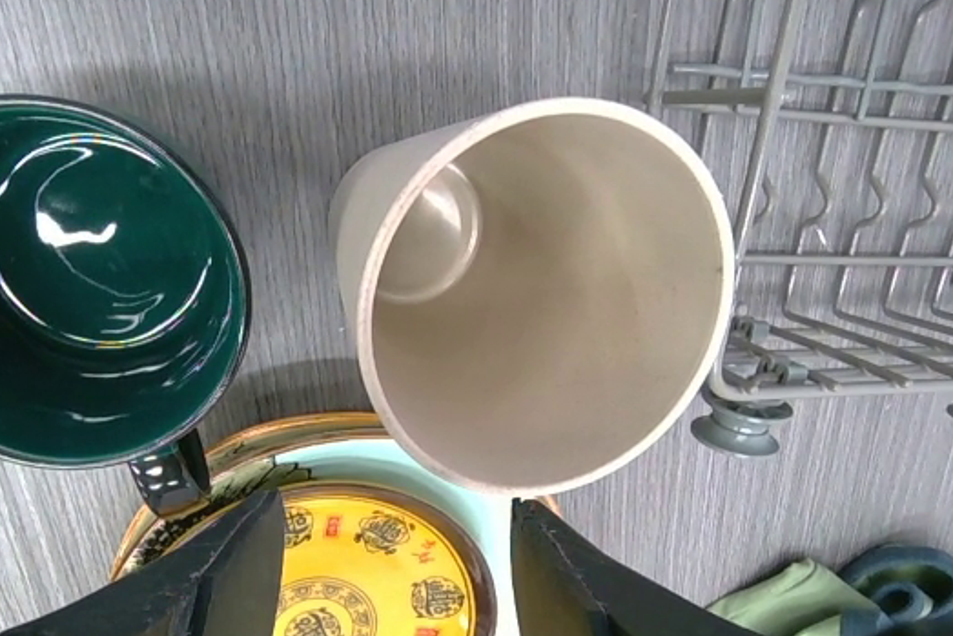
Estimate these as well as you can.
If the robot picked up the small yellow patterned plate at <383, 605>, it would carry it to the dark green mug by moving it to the left in the frame.
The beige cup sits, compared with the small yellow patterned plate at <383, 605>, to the right in the photo.
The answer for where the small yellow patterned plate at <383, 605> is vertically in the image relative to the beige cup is down.
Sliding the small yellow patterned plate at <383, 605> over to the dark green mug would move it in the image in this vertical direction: up.
